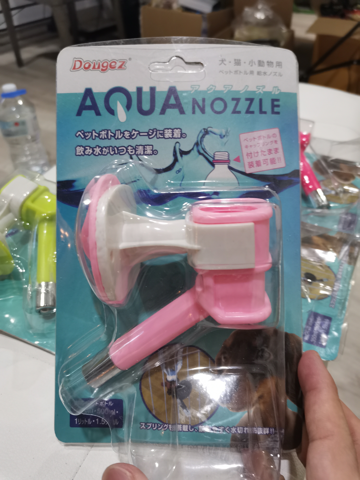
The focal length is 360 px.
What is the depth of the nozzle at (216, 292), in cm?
17.5
